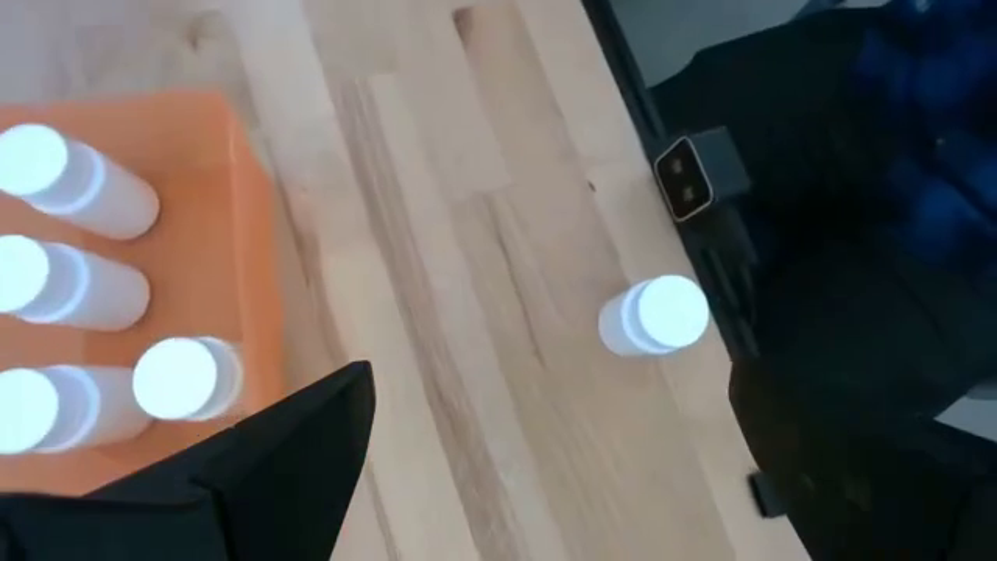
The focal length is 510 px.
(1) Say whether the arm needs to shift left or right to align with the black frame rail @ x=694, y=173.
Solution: Right
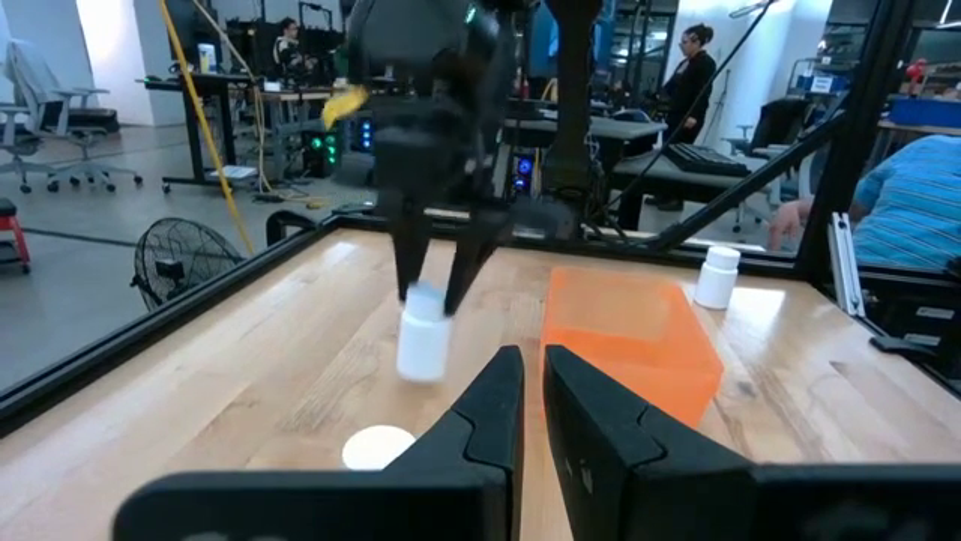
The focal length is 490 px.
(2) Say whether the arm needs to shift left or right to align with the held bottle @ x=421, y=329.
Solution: Left
